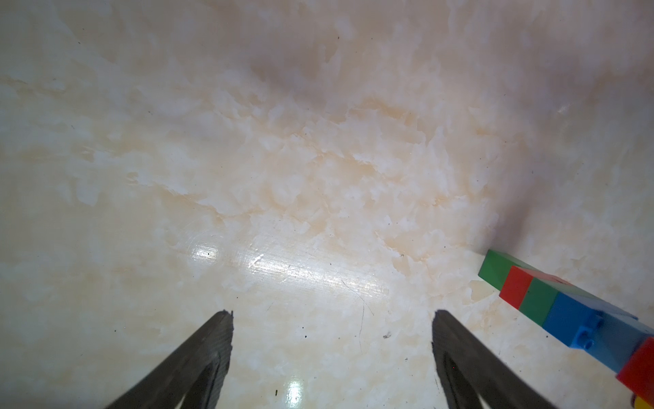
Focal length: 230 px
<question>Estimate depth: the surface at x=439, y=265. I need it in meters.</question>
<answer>roughly 0.244 meters</answer>
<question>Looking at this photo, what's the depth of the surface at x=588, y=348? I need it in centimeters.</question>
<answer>roughly 16.4 centimeters</answer>
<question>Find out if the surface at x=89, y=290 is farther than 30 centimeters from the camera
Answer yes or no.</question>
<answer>no</answer>
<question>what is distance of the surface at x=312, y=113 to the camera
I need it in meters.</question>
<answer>roughly 0.182 meters</answer>
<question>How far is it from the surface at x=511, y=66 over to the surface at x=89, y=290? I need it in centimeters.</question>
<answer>roughly 39.8 centimeters</answer>
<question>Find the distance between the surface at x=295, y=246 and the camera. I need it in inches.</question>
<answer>roughly 8.0 inches</answer>
